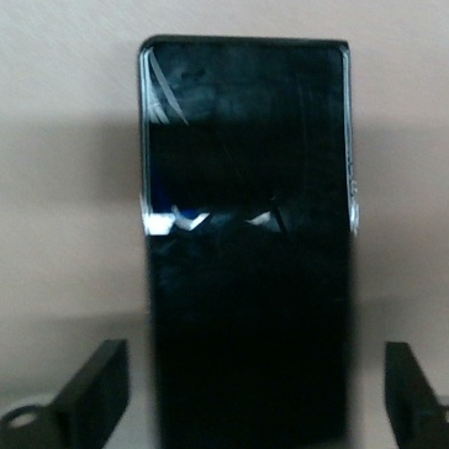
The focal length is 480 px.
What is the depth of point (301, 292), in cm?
15.6
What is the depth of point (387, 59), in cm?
18.2
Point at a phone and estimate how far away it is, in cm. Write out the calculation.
Pixel: (251, 194)
Opposite edges: (147, 252), (350, 246)
Size in pixels = √((350 - 147)² + (252 - 246)²) = 203 px
Physical size ≈ 6.4 cm
Depth = focal length × physical size / size in pixels = 480 × 6.4 / 203 = 15.1 cm
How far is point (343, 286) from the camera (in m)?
0.159
